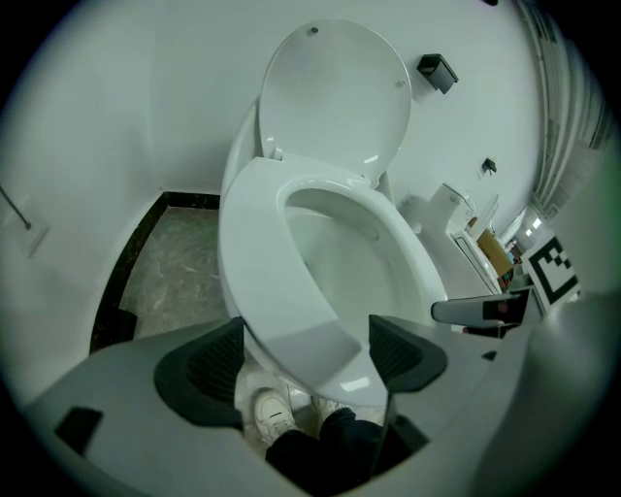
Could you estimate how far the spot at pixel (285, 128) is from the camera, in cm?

25.5

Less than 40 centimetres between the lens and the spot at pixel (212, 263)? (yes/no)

No

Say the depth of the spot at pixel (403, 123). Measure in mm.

280

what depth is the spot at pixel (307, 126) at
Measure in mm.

265

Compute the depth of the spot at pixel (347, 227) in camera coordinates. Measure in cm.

39.4

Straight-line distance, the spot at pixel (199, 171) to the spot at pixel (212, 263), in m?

0.437

